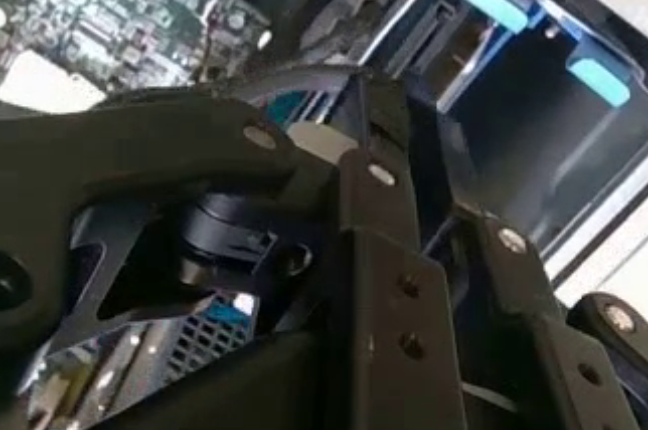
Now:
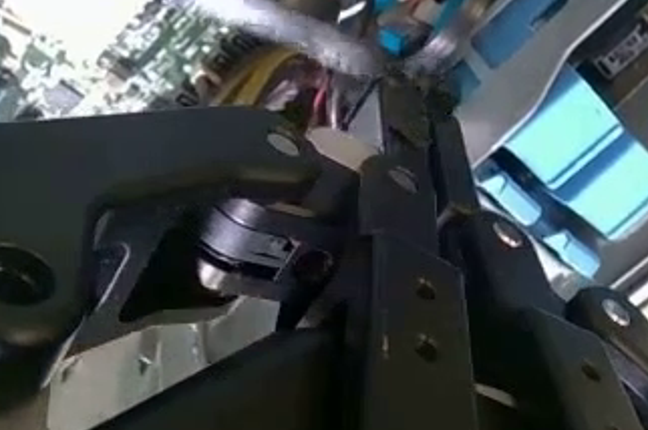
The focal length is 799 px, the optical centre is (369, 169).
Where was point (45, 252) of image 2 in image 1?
on the gripper
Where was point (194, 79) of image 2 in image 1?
hidden
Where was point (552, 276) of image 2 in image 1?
hidden
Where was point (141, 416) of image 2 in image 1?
on the gripper
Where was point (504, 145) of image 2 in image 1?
hidden
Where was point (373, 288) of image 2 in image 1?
on the gripper
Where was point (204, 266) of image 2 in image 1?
on the gripper
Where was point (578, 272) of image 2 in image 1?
hidden
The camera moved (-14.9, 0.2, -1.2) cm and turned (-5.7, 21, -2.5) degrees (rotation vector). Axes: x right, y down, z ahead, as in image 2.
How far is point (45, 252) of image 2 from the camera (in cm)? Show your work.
In image 1: it moves with the camera, so can't triangulate
Depth: about 7.4 cm
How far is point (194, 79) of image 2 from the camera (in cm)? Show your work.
In image 1: hidden, so can't triangulate
Depth: about 32.1 cm
